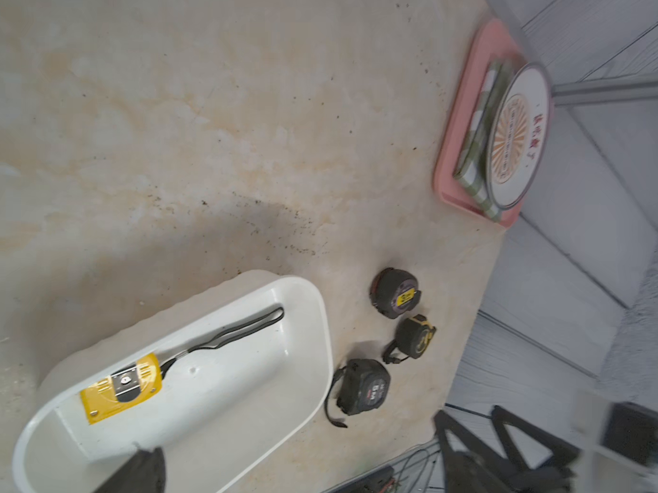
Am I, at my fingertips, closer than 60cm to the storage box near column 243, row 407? Yes.
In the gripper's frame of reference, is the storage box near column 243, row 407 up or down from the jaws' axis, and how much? 18.6cm down.
